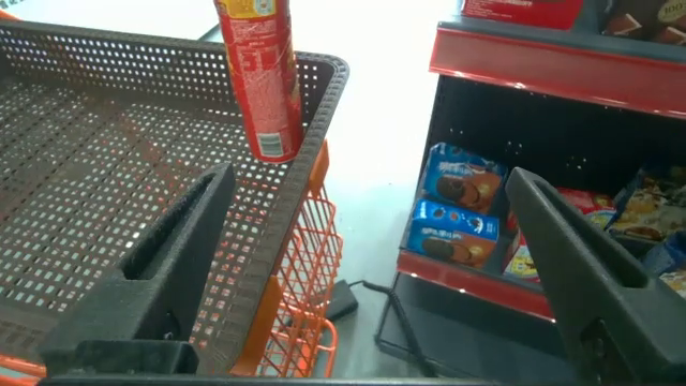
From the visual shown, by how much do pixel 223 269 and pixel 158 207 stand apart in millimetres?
112

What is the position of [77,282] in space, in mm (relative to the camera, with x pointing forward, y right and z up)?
(318, -242, -77)

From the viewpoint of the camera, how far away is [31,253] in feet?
1.094

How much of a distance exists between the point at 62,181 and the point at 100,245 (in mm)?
110

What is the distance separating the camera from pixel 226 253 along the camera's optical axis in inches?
13.14

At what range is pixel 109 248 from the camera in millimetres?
339

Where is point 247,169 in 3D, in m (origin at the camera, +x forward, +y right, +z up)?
(0.390, -0.106, 0.031)

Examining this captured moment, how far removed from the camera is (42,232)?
1.141 feet

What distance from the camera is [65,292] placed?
0.311m

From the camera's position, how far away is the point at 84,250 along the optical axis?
336mm

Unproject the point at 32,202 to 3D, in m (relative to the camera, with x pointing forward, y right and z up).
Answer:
(0.371, -0.332, -0.005)

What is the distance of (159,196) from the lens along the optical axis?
1.233 ft

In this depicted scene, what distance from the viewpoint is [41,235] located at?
34.6 cm

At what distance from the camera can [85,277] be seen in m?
0.320

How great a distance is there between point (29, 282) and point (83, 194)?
0.101 metres
